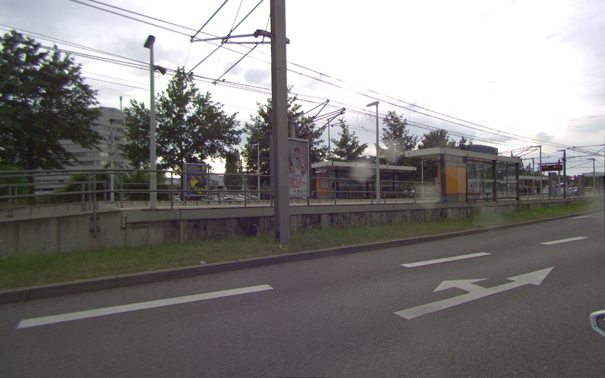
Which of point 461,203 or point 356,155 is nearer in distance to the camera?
point 461,203

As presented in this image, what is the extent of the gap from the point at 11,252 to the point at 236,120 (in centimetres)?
2759

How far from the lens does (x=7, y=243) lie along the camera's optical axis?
5754 millimetres

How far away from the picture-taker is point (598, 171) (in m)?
36.9

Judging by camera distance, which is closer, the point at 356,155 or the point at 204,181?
the point at 204,181

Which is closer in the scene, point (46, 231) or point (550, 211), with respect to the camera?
point (46, 231)

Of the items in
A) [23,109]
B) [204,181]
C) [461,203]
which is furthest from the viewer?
[23,109]

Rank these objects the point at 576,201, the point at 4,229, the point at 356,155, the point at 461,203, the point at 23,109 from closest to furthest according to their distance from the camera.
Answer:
the point at 4,229, the point at 461,203, the point at 23,109, the point at 576,201, the point at 356,155

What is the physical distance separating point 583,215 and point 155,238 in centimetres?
2245

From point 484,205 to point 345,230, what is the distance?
1255 cm

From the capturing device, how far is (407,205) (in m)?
13.6

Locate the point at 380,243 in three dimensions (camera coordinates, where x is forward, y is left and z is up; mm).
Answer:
(8439, -2046, -1365)

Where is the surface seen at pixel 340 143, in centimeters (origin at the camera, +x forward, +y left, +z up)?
(4436, -514, 659)

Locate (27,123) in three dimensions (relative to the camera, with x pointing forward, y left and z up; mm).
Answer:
(21951, 19639, 4588)

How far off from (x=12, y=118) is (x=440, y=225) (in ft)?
88.1

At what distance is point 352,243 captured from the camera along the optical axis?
25.8 feet

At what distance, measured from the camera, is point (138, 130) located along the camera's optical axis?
28.0m

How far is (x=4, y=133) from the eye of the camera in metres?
20.8

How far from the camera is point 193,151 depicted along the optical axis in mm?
31502

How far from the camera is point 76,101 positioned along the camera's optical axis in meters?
25.8

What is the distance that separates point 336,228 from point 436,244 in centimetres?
294

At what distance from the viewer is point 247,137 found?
3567cm

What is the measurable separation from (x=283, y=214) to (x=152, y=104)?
407 cm
